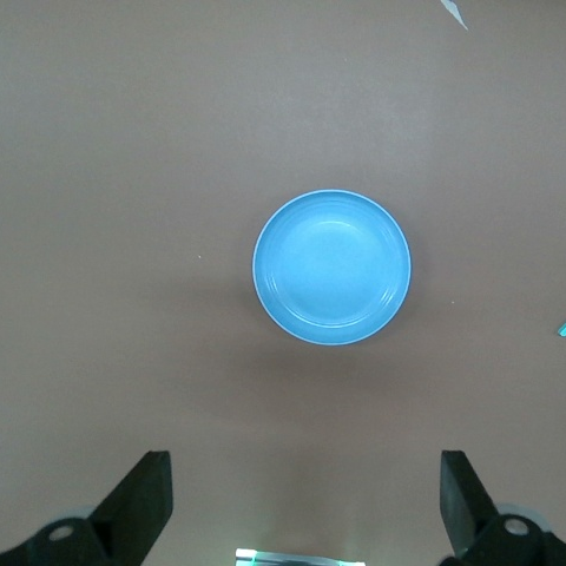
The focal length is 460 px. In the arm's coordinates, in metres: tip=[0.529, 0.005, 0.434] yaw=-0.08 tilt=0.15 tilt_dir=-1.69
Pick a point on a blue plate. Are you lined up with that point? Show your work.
Blue plate: at (330, 252)
Where the gripper would land: (329, 257)
Error right in the picture ~ 0.001 m
Error up in the picture ~ 0.005 m
Picture right, in the arm's axes = (cos(yaw), sin(yaw)) = (cos(-0.08), sin(-0.08)) = (0.997, -0.080)
Picture up, in the arm's axes = (-sin(yaw), cos(yaw)) = (0.080, 0.997)
Move = error right * picture right + error up * picture up = 0.001 * (0.997, -0.080) + 0.005 * (0.080, 0.997) = (0.001, 0.005) m
Goal = tip + move = (0.529, 0.005) + (0.001, 0.005) = (0.530, 0.010) m
Length of the move = sqrt(0.001**2 + 0.005**2) = 0.005 m
Lined up (within 0.02 m)? 0.005 < 0.02, so yes
